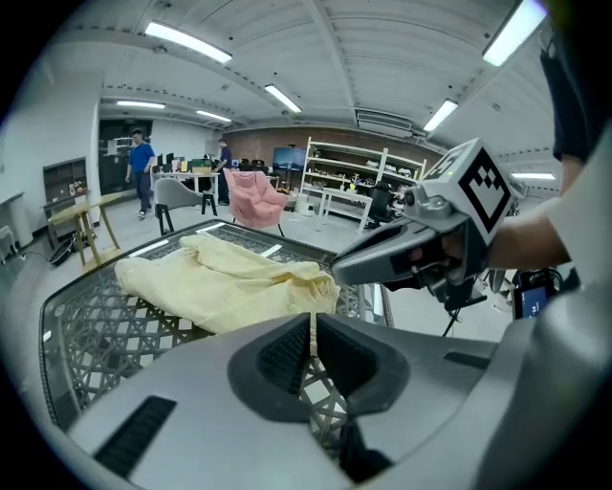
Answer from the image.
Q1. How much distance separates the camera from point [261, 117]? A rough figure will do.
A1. Roughly 397 cm.

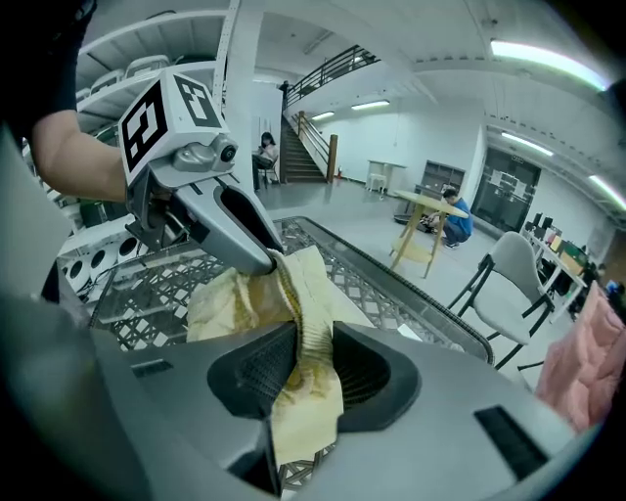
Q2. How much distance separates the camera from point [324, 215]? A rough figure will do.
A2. Roughly 210 cm.

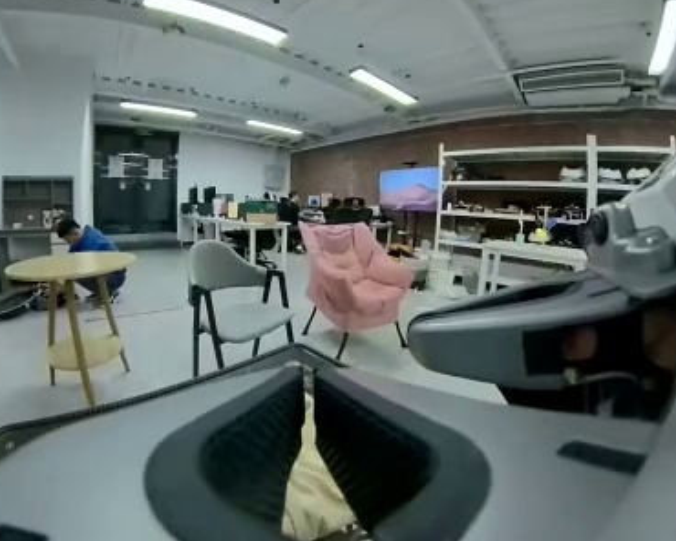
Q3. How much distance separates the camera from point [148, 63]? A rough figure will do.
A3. Roughly 248 cm.

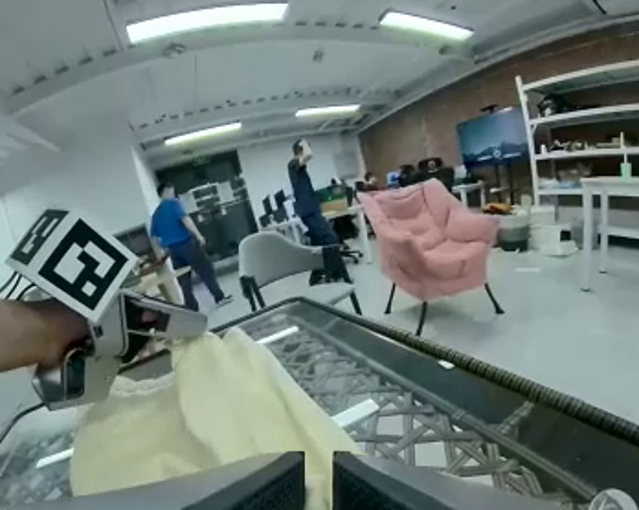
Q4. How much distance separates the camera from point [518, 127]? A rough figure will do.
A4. Roughly 322 cm.

